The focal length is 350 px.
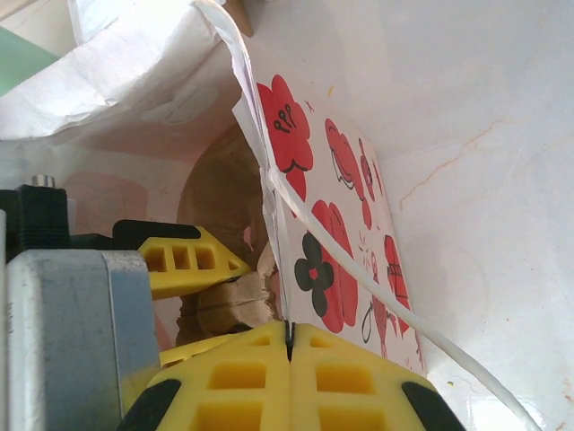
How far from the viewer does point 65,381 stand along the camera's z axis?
0.195 feet

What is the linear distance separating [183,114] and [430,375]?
28.8 cm

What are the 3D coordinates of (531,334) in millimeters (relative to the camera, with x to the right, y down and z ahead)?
(197, 95, 279)

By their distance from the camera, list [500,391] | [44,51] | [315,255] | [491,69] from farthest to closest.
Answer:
[44,51]
[491,69]
[500,391]
[315,255]

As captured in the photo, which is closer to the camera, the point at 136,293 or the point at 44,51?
the point at 136,293

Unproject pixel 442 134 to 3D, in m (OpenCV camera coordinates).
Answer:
(0.142, -0.073, 0.316)

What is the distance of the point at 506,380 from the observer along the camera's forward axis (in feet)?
0.927

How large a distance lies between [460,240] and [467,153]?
0.251ft

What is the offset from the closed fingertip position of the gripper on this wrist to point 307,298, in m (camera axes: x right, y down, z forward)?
(0.005, -0.008, 0.016)

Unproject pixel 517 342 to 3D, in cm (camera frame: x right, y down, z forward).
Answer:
(18.7, 10.3, 28.2)

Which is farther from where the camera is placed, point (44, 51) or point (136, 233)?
point (44, 51)

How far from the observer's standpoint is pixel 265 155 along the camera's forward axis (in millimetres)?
105

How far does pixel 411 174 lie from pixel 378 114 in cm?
6.6

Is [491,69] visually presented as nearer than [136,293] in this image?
No

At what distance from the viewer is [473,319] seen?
29.4cm

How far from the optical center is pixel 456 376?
0.295 metres

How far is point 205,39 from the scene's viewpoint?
0.132 m

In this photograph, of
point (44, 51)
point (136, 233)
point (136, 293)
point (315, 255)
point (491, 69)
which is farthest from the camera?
point (44, 51)

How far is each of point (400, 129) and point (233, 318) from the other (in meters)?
0.248

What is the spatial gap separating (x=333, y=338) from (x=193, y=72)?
121mm

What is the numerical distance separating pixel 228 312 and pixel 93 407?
0.103 m

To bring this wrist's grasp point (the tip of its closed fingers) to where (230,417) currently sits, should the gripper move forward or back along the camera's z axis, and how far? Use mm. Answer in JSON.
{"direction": "back", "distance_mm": 34}

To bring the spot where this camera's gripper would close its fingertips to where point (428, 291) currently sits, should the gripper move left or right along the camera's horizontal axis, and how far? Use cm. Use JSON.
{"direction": "right", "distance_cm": 12.4}

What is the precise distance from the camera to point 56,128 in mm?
154

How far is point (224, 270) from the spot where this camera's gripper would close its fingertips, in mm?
77

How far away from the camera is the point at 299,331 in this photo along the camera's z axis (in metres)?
0.084

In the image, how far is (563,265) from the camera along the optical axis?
275 millimetres
